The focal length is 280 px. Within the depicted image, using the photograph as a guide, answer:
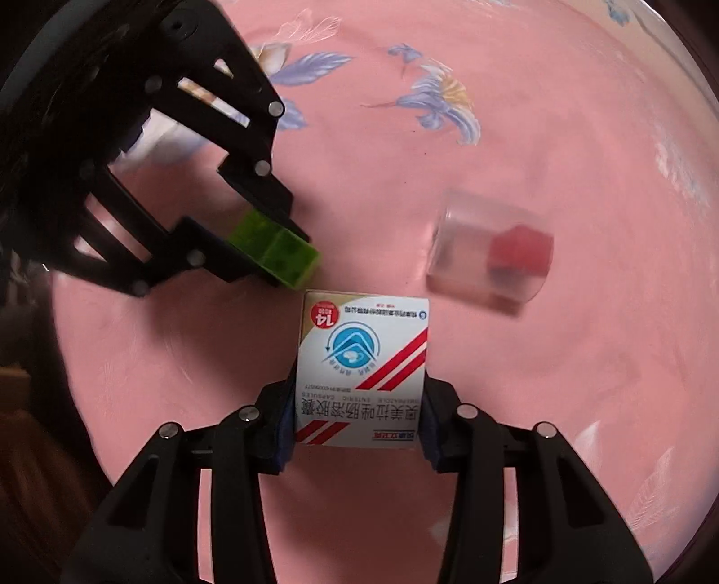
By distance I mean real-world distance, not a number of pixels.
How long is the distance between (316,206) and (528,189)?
13.5cm

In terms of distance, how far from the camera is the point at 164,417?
118 mm

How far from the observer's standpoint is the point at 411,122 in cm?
15.5

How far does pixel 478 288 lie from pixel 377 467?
0.345ft

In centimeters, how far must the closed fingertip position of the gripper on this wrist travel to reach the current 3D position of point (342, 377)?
4.3

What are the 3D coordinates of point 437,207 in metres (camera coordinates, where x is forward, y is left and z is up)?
(0.144, -0.045, 0.048)

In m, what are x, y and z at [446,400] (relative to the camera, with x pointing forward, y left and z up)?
(0.085, -0.030, -0.036)

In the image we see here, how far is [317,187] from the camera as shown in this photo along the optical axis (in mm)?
149

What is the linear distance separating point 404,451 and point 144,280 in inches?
5.51

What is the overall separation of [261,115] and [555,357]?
0.624 ft

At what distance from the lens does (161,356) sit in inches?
4.97

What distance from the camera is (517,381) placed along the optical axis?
122mm

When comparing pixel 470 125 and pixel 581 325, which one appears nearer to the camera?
pixel 581 325

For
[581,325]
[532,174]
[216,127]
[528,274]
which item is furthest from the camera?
[532,174]

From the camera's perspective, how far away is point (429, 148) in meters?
0.152

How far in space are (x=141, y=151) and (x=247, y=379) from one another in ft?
0.724

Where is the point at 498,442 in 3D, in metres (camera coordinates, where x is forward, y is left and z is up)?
(0.060, -0.039, -0.041)

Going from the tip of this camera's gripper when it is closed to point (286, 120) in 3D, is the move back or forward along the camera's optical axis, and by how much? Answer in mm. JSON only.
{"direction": "forward", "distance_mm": 33}

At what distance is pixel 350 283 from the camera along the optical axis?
0.137m

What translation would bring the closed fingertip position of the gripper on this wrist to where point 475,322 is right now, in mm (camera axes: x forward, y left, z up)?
(2, -59, 22)

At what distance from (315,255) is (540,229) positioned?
106 millimetres

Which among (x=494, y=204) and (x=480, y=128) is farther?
(x=480, y=128)

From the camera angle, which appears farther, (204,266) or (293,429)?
(204,266)

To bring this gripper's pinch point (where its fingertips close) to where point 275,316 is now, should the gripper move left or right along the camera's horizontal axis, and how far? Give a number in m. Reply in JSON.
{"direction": "left", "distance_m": 0.042}

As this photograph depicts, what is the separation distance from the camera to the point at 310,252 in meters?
0.125

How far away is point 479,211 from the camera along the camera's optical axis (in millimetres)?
111

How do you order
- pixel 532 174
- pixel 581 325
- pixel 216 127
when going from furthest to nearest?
pixel 532 174, pixel 581 325, pixel 216 127
